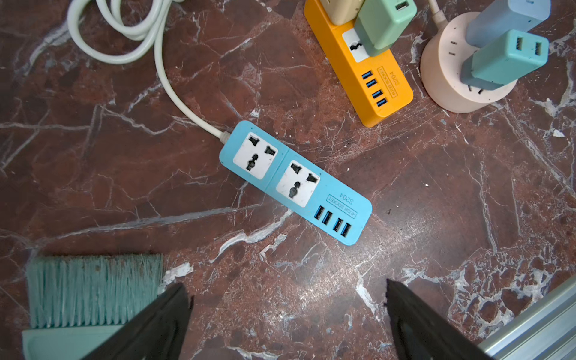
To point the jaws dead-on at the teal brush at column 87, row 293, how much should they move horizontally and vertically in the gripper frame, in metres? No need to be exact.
Left: 0.20 m, down: 0.09 m
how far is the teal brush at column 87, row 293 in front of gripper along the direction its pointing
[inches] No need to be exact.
3 in
